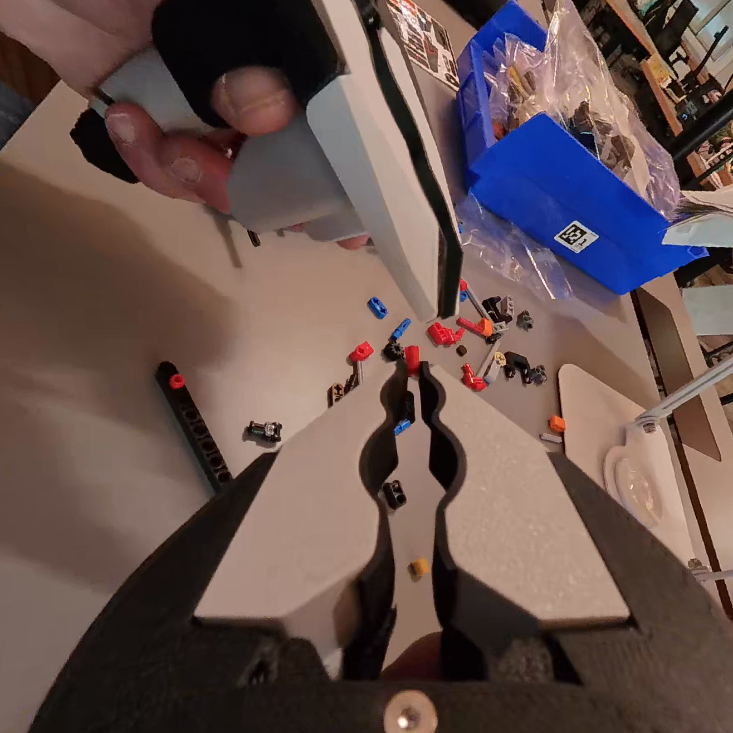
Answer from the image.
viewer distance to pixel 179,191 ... 19.2 centimetres
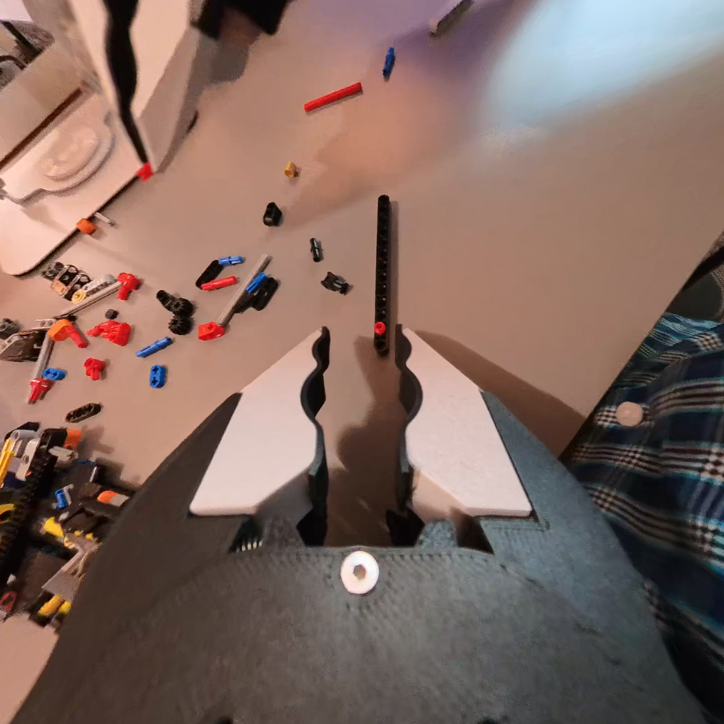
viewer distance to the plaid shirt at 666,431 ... 10.7 centimetres
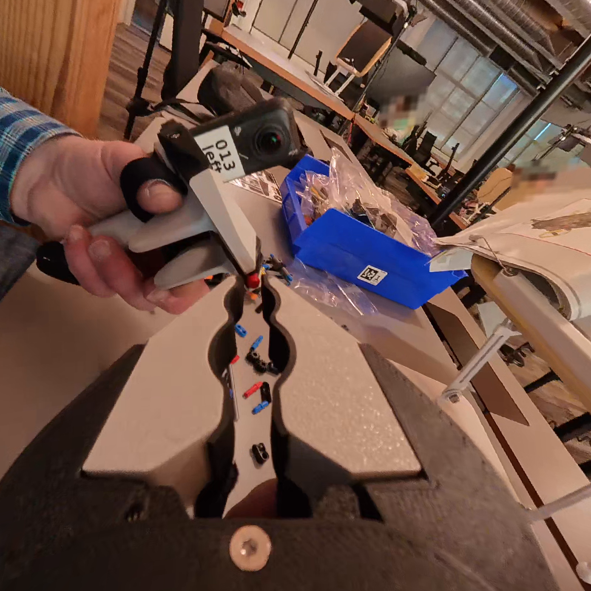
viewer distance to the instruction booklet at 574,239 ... 35.9 centimetres
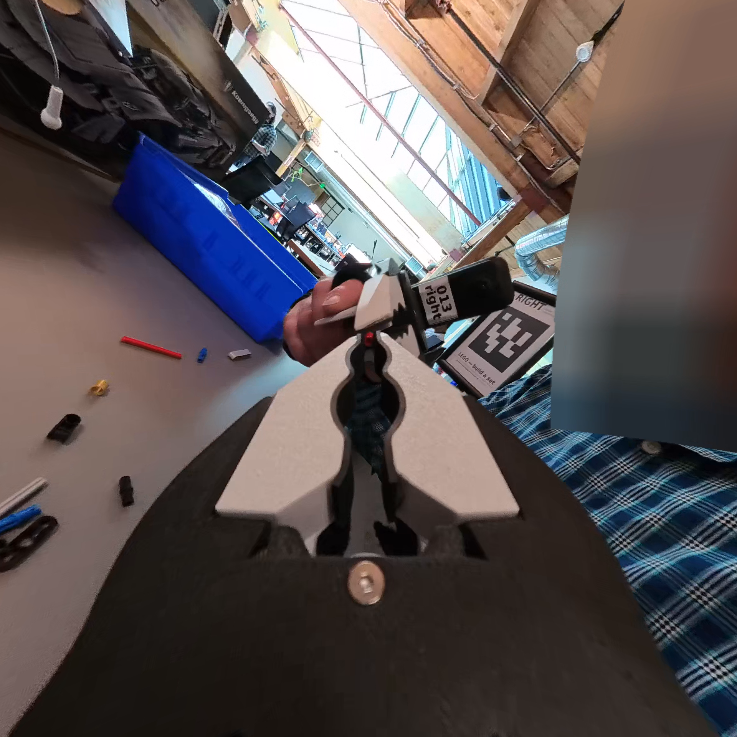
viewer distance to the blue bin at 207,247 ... 41.0 centimetres
